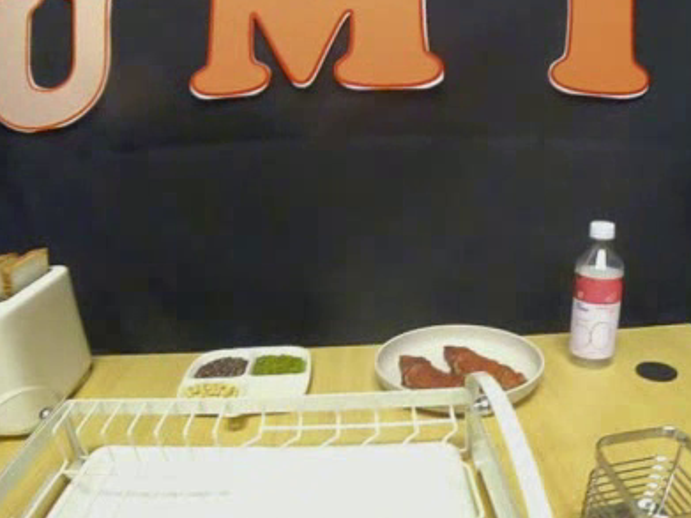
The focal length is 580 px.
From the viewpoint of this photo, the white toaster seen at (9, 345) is 51.2 centimeters away.
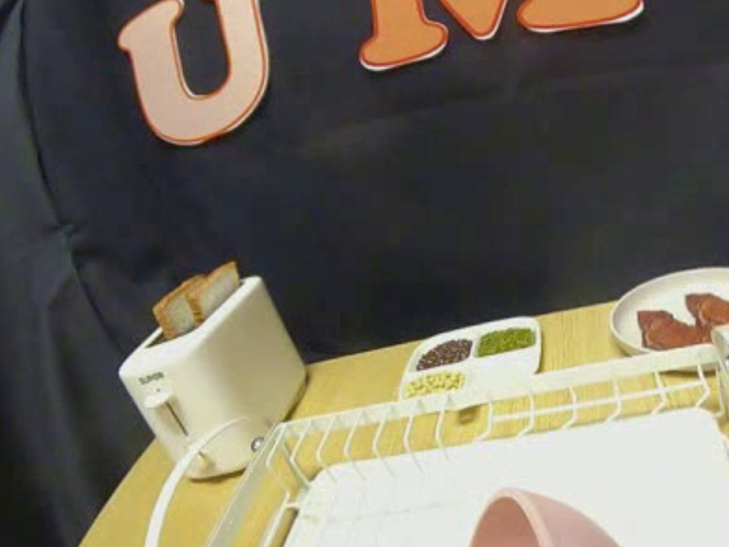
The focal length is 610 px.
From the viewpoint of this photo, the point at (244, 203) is 86.6 centimeters away.
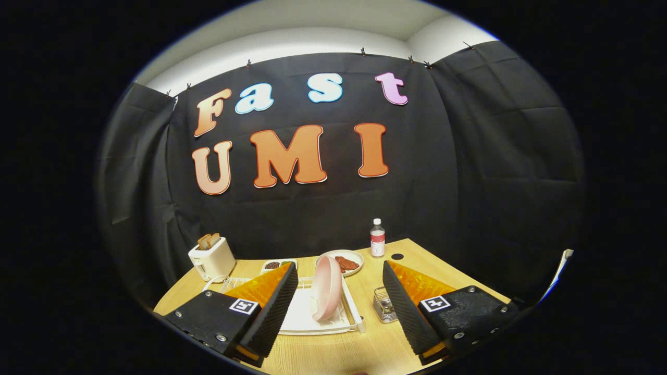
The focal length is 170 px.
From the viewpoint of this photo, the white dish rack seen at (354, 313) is 26.0 centimeters away.
